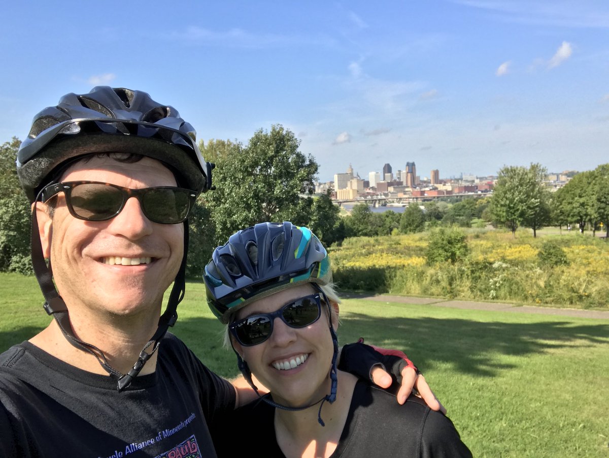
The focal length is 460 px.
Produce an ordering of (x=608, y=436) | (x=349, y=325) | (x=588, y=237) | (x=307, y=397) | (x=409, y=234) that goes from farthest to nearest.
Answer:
(x=409, y=234)
(x=588, y=237)
(x=349, y=325)
(x=608, y=436)
(x=307, y=397)

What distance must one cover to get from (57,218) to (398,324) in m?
11.5

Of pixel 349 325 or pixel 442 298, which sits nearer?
pixel 349 325

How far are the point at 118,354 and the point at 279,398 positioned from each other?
86 centimetres

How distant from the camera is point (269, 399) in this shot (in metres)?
2.44

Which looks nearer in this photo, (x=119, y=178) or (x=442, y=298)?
(x=119, y=178)

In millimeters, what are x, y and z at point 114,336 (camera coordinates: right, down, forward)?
(-707, 401, 1715)

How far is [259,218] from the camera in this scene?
837 inches

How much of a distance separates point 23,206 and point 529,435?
21.4m

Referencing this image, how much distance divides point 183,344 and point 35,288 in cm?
1477

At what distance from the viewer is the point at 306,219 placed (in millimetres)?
21000

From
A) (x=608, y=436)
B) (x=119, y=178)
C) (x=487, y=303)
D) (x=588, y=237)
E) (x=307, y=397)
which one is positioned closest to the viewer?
(x=119, y=178)

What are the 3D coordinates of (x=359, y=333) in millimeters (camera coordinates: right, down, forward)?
(1258, 2376, 10508)

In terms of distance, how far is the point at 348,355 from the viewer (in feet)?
7.95

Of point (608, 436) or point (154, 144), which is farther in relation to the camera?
point (608, 436)

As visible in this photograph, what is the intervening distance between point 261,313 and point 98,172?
3.16 ft

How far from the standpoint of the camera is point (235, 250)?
7.52 feet

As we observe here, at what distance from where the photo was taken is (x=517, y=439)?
16.3ft

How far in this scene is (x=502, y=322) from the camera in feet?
44.9

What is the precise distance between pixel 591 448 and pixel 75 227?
5.49 meters

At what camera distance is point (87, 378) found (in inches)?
62.5

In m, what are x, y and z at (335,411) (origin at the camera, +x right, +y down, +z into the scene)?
(0.15, 0.85, 2.15)

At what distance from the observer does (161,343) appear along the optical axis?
7.29 feet
